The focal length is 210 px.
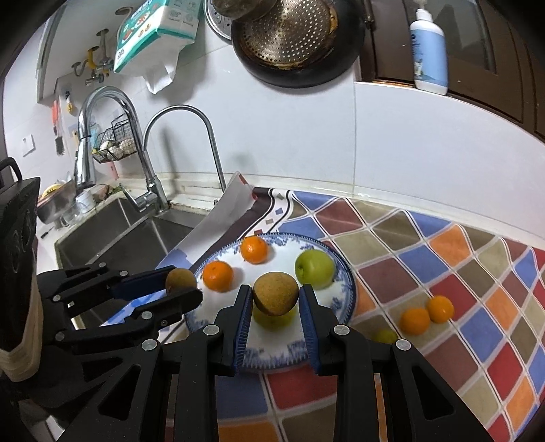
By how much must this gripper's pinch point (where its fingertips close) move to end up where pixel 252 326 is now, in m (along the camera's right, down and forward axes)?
(-0.027, 0.068, 0.092)

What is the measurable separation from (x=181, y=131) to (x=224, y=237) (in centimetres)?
32.7

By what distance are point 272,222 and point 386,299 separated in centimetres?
24.1

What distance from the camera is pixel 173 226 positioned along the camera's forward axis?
47.0 centimetres

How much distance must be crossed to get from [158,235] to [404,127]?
548 mm

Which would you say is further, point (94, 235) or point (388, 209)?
point (94, 235)

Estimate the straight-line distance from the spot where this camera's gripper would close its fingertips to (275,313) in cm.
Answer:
1.7

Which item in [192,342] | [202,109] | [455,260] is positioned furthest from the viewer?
[202,109]

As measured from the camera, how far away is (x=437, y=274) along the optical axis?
0.241 meters

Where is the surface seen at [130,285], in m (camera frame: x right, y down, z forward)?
(-0.110, 0.039, 0.128)

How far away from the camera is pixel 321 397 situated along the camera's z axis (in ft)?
0.492

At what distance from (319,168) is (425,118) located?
0.215 m

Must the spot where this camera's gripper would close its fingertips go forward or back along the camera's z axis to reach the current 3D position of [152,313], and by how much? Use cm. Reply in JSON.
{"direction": "back", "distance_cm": 2.6}

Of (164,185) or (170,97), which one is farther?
(164,185)

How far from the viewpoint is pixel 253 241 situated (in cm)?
29.4

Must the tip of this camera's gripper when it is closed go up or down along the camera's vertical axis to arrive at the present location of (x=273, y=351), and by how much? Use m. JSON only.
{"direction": "down", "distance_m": 0.082}

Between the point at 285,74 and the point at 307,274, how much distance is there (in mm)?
299

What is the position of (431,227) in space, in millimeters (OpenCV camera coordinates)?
(262, -11, 283)

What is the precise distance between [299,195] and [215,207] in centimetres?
15.5

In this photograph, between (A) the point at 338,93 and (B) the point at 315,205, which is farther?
(B) the point at 315,205

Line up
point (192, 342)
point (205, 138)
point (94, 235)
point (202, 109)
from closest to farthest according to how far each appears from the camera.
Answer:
point (192, 342) → point (202, 109) → point (205, 138) → point (94, 235)

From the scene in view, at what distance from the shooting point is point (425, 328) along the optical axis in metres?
0.169

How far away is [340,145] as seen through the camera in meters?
0.324

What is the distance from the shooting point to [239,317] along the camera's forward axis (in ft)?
0.290

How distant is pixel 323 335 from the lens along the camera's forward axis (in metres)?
0.076

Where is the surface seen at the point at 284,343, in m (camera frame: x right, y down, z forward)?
(0.009, 0.114, 0.197)

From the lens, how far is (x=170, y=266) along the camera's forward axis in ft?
0.524
